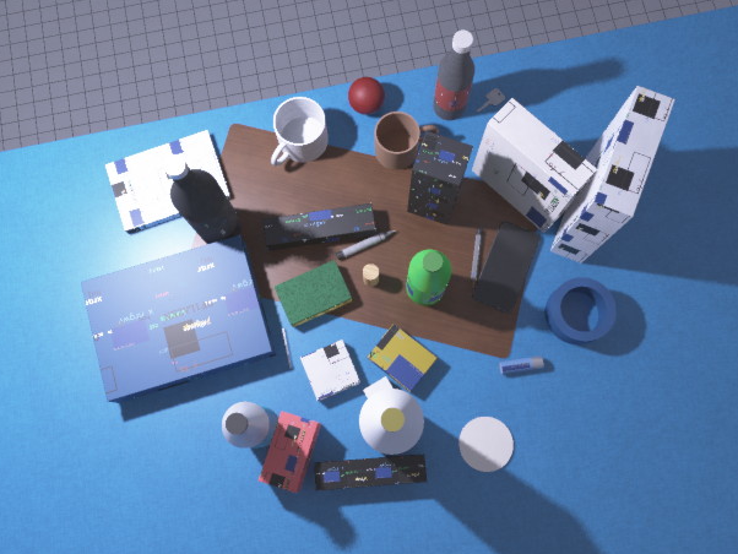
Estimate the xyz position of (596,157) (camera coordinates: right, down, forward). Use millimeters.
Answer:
(365, -192, 1198)

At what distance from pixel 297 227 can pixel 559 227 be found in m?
0.457

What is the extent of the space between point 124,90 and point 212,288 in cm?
129.1

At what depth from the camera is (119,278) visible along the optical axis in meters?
1.244

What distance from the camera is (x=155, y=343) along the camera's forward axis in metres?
1.220

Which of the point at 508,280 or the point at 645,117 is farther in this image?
the point at 508,280

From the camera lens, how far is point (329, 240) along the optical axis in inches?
51.28

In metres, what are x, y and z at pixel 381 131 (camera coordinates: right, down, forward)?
(0.023, -0.259, 1.329)

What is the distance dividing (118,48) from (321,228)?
139.3 centimetres

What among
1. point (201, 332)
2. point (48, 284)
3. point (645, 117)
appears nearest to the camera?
point (645, 117)

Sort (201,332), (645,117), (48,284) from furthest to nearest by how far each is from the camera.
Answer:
(48,284) > (201,332) > (645,117)

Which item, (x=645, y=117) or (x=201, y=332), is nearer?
(x=645, y=117)

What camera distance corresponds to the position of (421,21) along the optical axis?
7.587ft

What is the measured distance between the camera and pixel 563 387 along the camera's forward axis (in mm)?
1253

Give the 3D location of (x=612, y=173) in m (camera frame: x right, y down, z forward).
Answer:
(0.340, -0.145, 1.044)

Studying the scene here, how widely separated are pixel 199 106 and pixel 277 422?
1366 millimetres

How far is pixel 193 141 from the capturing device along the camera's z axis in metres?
1.336

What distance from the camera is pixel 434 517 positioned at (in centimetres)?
121.1

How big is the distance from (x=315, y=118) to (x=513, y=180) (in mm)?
376

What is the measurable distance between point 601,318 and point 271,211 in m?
0.597

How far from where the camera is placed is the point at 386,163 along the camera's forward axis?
1320mm

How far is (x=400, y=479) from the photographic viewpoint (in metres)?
1.187
